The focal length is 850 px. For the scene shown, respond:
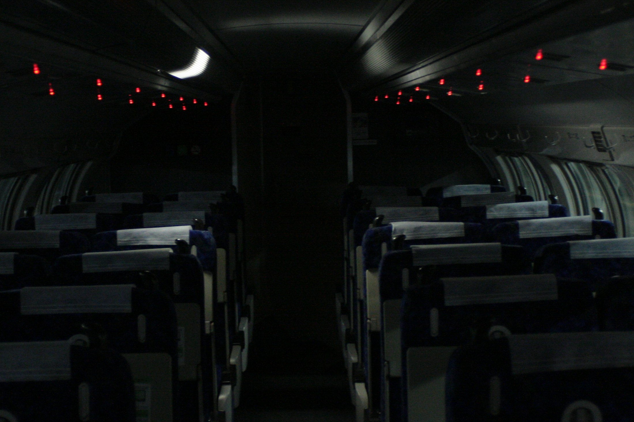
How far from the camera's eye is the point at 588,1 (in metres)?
3.53

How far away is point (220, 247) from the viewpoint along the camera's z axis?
298 inches

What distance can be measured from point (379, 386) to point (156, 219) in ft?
9.49

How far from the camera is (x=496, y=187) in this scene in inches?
484

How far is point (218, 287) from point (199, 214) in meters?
1.88

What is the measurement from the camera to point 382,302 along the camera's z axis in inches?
192

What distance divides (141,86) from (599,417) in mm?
5814

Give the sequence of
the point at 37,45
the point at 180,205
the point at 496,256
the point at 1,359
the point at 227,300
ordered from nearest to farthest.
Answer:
the point at 1,359 < the point at 37,45 < the point at 496,256 < the point at 227,300 < the point at 180,205

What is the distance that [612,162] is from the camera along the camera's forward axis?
7.61m

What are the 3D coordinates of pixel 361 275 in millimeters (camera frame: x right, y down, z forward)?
(360, 531, 7090)

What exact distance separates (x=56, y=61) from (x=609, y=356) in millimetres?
3394

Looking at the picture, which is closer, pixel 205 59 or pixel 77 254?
pixel 77 254

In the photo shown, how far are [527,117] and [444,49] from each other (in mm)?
3232

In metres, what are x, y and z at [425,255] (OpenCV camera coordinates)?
(0.62, 0.26, 5.00)

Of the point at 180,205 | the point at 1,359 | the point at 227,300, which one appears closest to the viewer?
the point at 1,359

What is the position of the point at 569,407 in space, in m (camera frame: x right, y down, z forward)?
(0.79, 0.62, 2.74)

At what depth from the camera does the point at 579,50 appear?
4258 mm

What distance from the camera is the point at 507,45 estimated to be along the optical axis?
4788 millimetres

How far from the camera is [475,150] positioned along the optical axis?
1522 cm

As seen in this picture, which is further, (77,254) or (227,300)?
(227,300)

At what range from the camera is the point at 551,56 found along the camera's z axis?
4681 mm

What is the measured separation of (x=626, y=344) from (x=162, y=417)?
192cm

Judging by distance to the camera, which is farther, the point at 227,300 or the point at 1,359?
the point at 227,300
